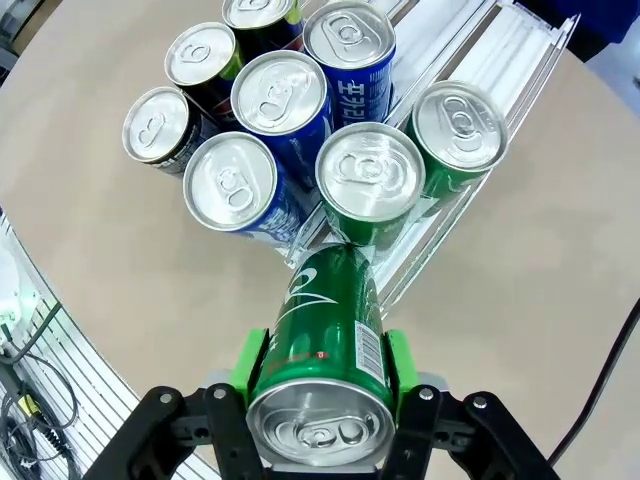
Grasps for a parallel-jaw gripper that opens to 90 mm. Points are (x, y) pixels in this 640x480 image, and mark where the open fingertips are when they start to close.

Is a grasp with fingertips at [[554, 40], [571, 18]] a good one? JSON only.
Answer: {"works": true}

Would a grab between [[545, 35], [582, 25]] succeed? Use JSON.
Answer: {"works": true}

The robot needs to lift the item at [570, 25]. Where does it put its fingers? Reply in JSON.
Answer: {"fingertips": [[551, 22], [578, 38]]}

